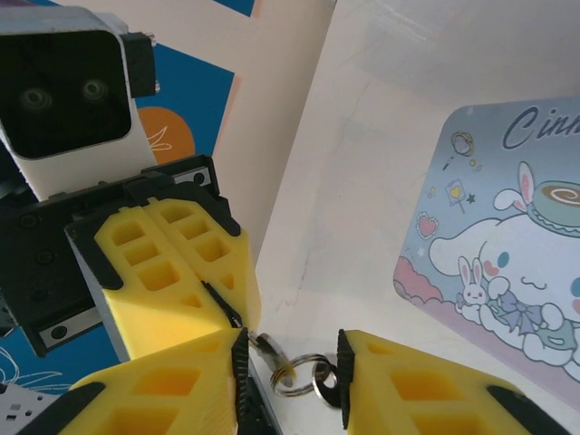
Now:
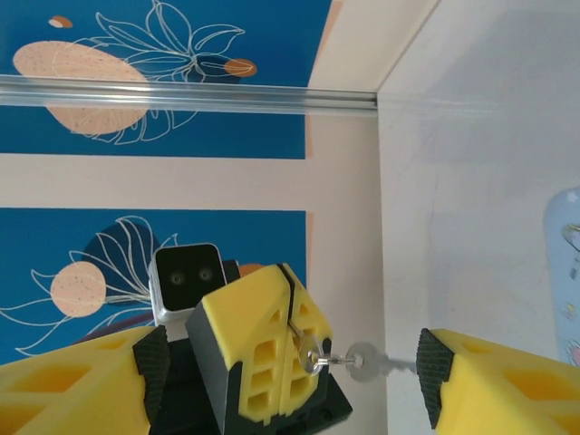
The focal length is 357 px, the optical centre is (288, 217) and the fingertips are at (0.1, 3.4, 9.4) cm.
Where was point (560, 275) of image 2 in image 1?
[436, 167]
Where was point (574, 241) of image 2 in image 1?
[456, 144]
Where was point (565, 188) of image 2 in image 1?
[469, 104]
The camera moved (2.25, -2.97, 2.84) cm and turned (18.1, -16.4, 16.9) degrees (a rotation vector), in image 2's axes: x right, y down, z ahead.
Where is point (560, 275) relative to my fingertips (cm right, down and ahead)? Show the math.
Match in image 1: (436, 167)
Lens distortion: small
With the camera's turn undone = (436, 167) rotated by (-18.1, 16.4, -16.9) degrees = (563, 216)
Disparity in y = 216 - 275 = -59 px
Pixels from centre = 216 - 217 = -1 px
Depth = (focal length × move down - pixels from centre × move ahead) / disparity = (357 × (-2.97) - (-1) × 2.84) / (-59) = (-1060.29 - (-2.84)) / (-59) = -1057.45 / (-59) = 17.9 cm
Right of the camera ≈ 13.8 cm
Down from the camera ≈ 2.9 cm
From the fingertips = (right, down, depth) - fingertips = (13.8, 2.9, 17.9) - (0.1, 3.4, 9.4) = (13.7, -0.5, 8.5) cm
Between the fingers? no
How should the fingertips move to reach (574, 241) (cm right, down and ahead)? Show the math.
Match in image 1: (456, 144)
Lens distortion: small
With the camera's turn undone = (456, 144) rotated by (-18.1, 16.4, -16.9) degrees = (575, 185)
Disparity in y = 185 - 241 = -56 px
Pixels from centre = 185 - 217 = -32 px
Depth = (focal length × move down - pixels from centre × move ahead) / disparity = (357 × (-2.97) - (-32) × 2.84) / (-56) = (-1060.29 - (-90.88)) / (-56) = -969.41 / (-56) = 17.3 cm
Right of the camera = (x - centre x) × depth / focal length = (574 - 288) × 17.3 / 357 = 13.9 cm
Down from the camera = (y - centre y) × depth / focal length = (241 - 217) × 17.3 / 357 = 1.2 cm
From the fingertips = (right, down, depth) - fingertips = (13.9, 1.2, 17.3) - (0.1, 3.4, 9.4) = (13.8, -2.2, 7.9) cm
Between the fingers? no
